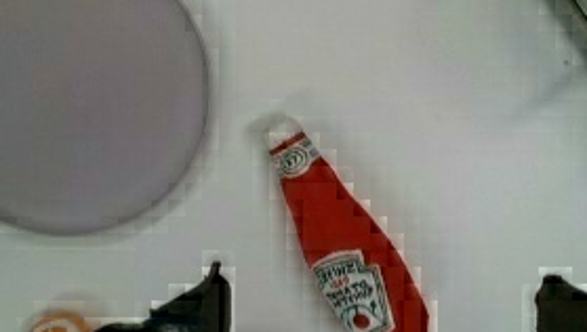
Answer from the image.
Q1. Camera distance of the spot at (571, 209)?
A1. 56.8 centimetres

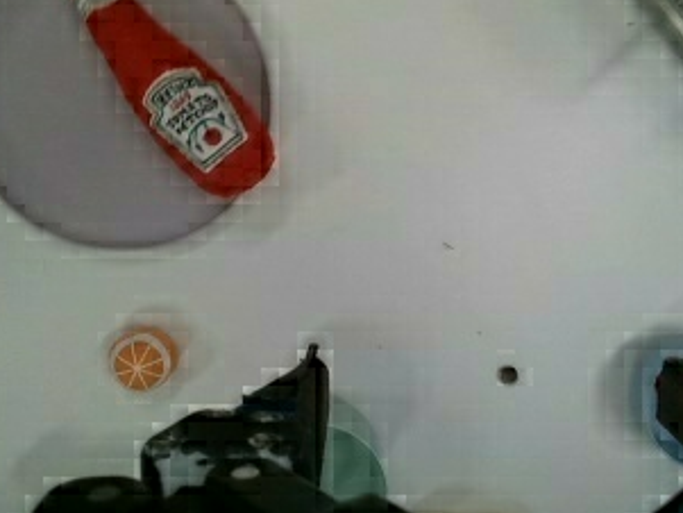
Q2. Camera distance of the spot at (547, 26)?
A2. 56.4 centimetres

